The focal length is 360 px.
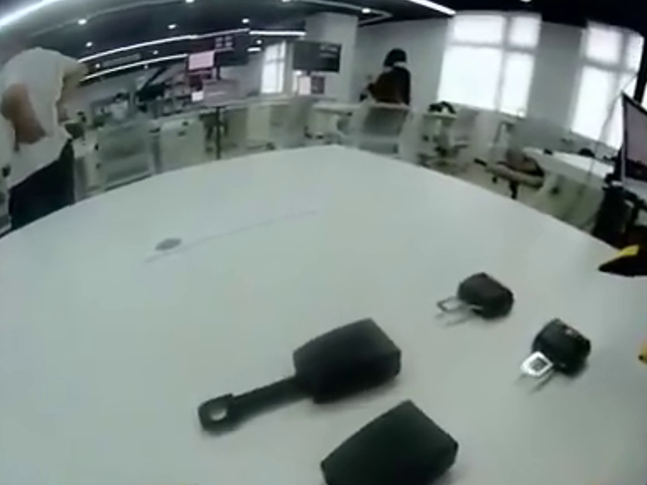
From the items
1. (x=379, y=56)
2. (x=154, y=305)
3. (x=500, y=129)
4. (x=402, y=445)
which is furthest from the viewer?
(x=379, y=56)

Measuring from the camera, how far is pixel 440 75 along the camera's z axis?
474.6 centimetres

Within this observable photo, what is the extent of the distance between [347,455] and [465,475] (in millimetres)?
81

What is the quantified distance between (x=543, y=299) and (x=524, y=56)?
186.20 inches

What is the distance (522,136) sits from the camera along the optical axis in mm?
3884

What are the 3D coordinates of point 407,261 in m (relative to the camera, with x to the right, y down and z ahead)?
(0.106, 0.022, 0.442)

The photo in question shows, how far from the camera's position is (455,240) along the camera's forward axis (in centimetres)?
51.0

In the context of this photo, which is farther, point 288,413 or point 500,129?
point 500,129

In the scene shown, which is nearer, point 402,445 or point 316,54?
point 402,445

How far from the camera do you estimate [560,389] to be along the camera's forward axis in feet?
0.778

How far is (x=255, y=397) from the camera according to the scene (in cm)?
23.2

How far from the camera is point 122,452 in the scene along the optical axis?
0.188 metres

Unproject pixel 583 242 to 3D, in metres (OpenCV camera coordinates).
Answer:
(0.502, -0.027, 0.571)

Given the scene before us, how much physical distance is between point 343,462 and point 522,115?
15.636 feet

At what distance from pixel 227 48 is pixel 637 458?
15.472 feet

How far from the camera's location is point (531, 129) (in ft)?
12.418

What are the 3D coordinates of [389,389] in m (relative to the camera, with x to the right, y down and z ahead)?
(0.048, 0.109, 0.247)

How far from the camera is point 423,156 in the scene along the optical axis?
416.4 centimetres

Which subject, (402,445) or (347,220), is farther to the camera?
(347,220)

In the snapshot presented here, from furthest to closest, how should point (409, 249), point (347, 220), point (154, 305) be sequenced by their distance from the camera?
1. point (347, 220)
2. point (409, 249)
3. point (154, 305)

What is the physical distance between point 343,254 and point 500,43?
4966 millimetres

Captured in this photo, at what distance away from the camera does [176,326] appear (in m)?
0.316

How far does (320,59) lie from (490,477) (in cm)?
479.6
